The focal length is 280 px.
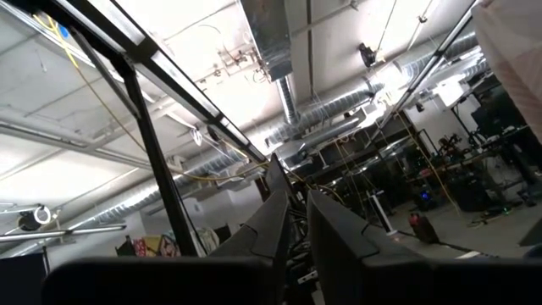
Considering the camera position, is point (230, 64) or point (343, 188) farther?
point (343, 188)

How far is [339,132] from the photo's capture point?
554.0 cm

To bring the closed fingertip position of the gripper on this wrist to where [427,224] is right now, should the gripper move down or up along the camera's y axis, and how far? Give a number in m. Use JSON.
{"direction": "down", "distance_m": 1.019}

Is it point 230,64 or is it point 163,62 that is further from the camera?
point 230,64

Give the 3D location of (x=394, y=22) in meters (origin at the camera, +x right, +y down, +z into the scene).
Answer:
(1.696, -1.840, 3.818)

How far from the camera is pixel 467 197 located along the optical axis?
4.294 meters

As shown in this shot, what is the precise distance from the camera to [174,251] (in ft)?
12.680

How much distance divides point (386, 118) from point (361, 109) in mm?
605

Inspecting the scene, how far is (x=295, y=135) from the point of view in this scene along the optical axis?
5475mm

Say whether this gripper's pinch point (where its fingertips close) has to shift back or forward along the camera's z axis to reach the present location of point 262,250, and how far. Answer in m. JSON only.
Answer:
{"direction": "back", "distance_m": 0.049}

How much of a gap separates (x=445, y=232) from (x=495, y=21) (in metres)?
3.414

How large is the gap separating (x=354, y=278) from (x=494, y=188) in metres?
5.154

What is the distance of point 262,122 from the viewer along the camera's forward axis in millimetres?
4953

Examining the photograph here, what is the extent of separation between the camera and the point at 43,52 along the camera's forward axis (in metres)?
2.198

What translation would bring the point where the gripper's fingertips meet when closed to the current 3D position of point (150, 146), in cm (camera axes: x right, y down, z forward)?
(-40.4, -4.3, 76.7)

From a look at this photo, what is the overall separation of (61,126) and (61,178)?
4.621 feet

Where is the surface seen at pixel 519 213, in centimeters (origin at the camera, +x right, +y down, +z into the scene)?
(310.5, 74.9, 342.5)

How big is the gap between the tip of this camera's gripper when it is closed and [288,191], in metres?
1.282

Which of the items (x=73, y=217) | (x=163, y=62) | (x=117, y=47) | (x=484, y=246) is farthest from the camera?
(x=73, y=217)

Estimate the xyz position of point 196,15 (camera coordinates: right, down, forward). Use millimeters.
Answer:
(-669, -1209, 2390)

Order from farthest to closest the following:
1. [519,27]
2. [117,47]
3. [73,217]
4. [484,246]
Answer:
[73,217], [484,246], [519,27], [117,47]

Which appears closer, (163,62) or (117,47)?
(117,47)

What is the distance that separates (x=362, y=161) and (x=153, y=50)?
4.764m

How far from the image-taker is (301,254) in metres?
1.284

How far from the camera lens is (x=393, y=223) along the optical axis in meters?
5.096

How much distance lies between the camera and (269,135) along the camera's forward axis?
5.020 meters

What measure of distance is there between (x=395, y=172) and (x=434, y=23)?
2636 mm
